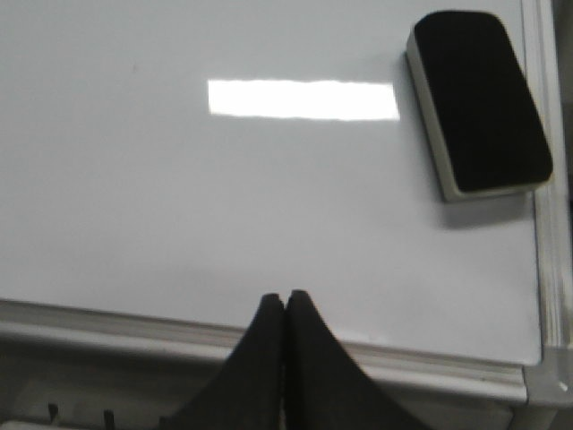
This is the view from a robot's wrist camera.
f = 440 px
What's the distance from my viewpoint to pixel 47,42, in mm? 276 millimeters.
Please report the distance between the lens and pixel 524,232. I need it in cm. 25.2 centimeters.
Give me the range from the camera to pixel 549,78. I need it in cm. 27.9 centimeters.
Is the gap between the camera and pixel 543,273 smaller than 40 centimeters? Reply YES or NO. YES.
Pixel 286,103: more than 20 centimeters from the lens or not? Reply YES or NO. YES.
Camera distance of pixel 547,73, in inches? 11.0 inches.
